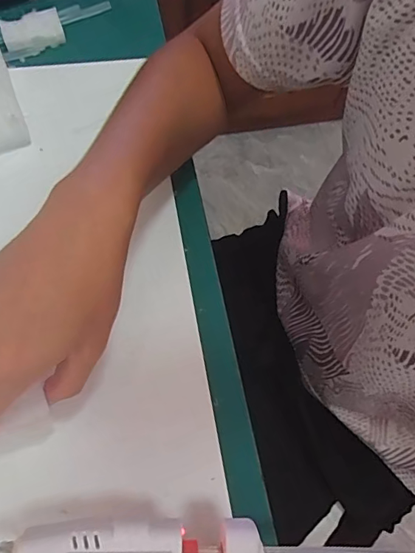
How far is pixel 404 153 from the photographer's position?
254 millimetres

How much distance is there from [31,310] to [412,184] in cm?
21.0

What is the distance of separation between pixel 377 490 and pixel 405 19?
0.403 meters

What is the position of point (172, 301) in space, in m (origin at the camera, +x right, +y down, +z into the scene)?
(-0.029, 0.020, 0.345)

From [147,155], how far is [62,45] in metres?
0.288

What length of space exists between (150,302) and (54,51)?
31.2cm

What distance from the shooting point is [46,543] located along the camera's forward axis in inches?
8.01

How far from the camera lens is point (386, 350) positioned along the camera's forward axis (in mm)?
303

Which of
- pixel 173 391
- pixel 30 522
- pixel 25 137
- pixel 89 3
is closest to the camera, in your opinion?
pixel 30 522

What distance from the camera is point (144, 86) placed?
320 millimetres

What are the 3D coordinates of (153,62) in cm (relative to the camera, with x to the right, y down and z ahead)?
(-4.3, -15.9, 34.9)

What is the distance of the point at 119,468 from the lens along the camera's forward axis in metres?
0.285

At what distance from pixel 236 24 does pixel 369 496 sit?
429 mm

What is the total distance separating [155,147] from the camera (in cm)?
28.9

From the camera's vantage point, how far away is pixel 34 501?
0.882ft

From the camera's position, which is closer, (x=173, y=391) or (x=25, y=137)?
(x=173, y=391)

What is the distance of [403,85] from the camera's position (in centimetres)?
24.1

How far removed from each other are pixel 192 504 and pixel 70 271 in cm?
16.7

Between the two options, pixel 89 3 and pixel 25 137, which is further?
pixel 89 3

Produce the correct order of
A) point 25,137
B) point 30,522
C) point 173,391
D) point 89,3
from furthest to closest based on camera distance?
point 89,3 → point 25,137 → point 173,391 → point 30,522

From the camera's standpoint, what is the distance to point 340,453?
0.463m

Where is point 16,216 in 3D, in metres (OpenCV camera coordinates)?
(-0.161, -0.049, 0.372)
